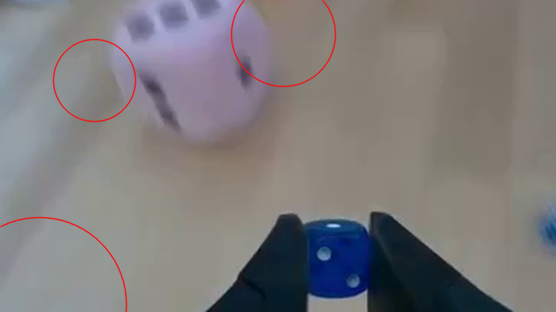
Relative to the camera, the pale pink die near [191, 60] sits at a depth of 28.5 cm.
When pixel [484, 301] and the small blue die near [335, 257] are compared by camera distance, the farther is the small blue die near [335, 257].
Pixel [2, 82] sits 42.6 cm from the camera.
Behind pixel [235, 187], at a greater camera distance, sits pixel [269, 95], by 5.2 cm.
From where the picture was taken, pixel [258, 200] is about 30.4 cm away.
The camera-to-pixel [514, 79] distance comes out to 33.5 cm.
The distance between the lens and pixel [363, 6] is 41.3 cm.
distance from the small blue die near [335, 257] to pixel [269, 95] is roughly 27.7 cm
